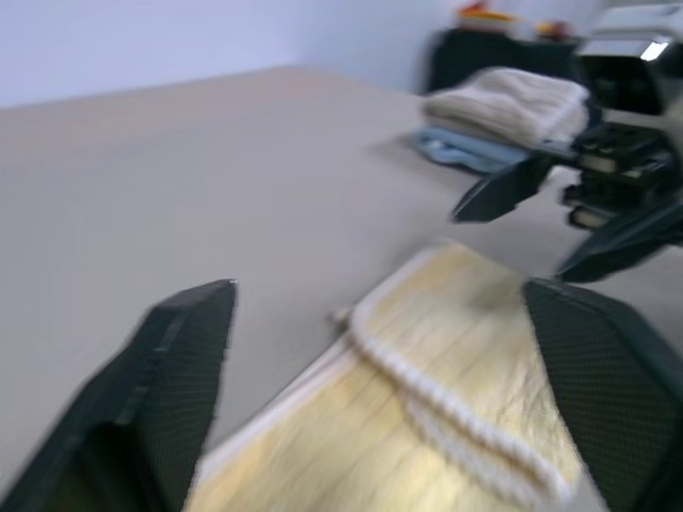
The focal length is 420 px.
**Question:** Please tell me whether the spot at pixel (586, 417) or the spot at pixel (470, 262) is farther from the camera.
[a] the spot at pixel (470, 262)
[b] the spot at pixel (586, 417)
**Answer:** a

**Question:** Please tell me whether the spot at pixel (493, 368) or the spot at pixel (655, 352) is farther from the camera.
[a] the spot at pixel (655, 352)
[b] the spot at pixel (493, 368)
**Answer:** b

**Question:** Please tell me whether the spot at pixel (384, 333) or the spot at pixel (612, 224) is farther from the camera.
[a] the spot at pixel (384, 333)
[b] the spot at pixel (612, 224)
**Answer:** a

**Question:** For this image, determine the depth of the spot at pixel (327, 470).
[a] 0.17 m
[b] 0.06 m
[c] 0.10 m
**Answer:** a

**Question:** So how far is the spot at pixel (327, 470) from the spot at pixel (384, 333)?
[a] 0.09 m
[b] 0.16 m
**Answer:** a

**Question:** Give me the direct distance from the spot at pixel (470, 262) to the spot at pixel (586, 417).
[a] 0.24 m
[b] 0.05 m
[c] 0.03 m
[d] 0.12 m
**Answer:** a

